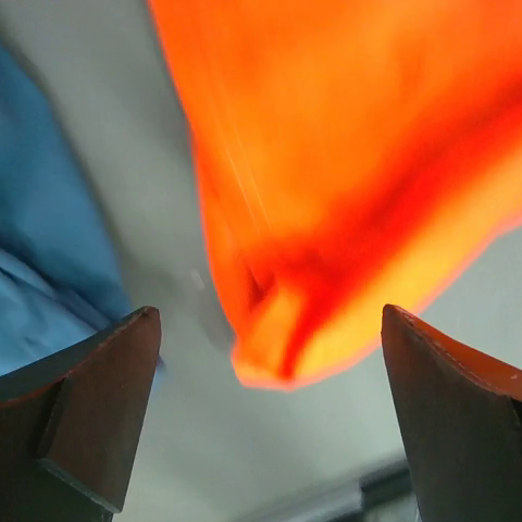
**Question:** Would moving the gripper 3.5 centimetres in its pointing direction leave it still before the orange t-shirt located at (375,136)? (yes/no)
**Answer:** Yes

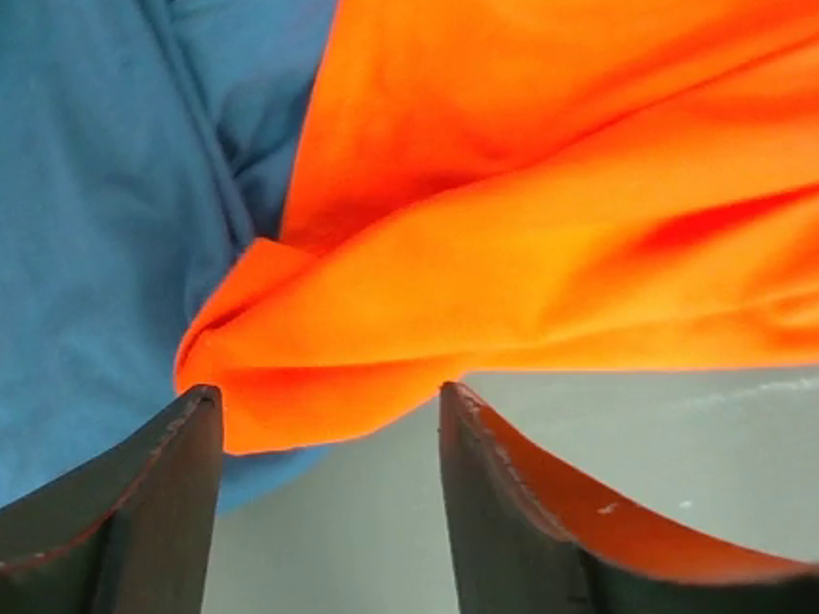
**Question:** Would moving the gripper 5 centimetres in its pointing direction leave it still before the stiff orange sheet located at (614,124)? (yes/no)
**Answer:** Yes

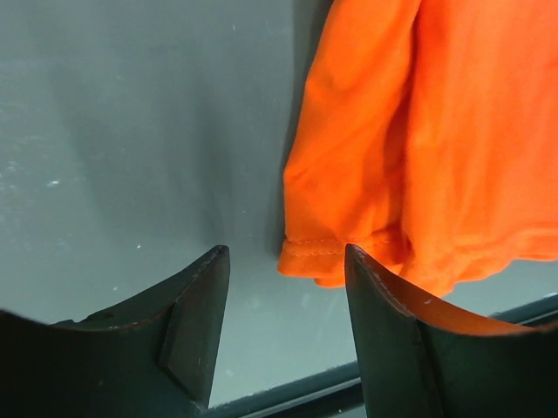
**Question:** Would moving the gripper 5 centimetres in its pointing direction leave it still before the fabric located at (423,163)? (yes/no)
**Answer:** No

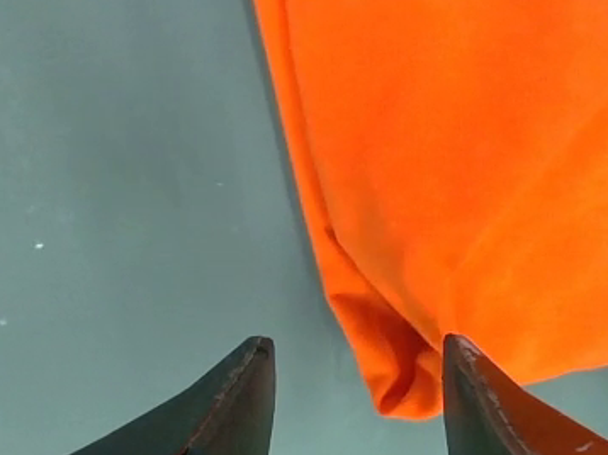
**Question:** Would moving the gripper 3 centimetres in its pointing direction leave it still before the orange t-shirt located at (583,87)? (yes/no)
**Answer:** Yes

